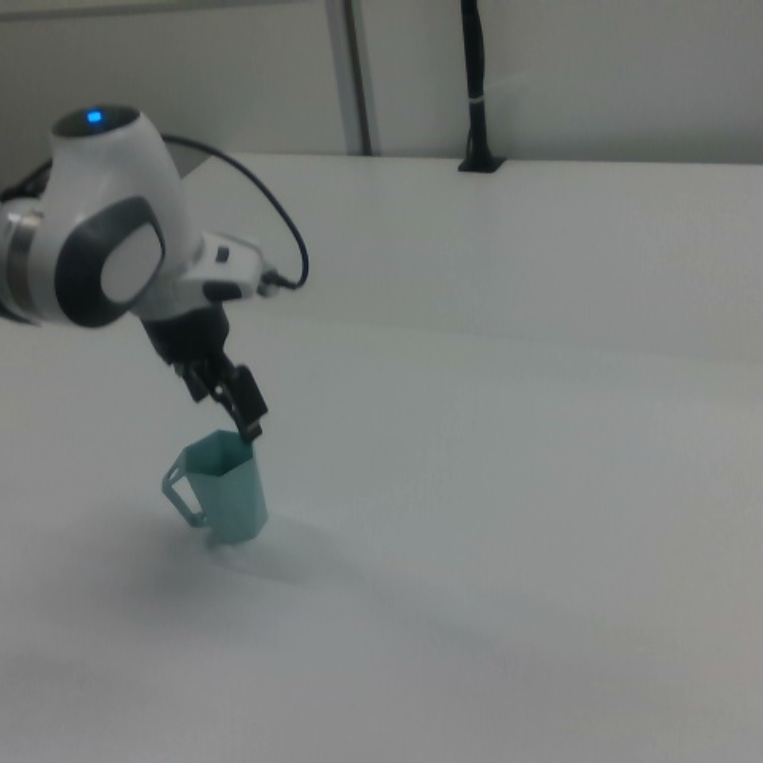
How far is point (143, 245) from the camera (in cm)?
73.4
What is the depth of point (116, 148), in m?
0.722
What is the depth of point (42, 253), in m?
0.695
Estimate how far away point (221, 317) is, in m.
0.877
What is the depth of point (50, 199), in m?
0.713
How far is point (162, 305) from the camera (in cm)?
82.2
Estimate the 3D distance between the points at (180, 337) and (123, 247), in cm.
15.4
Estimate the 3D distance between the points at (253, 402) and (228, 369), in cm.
5.4
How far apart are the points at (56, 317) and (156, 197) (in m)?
0.125
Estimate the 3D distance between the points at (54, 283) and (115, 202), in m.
0.079
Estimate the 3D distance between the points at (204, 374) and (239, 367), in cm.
4.8
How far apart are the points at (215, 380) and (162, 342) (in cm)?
6.5
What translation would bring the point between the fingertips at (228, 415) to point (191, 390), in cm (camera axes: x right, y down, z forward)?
-3.9, -2.6, 1.2
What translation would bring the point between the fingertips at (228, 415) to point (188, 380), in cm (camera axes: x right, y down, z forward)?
-4.1, -3.6, 0.4
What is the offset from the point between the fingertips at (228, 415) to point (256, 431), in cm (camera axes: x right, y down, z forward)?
3.3, 1.4, -4.3
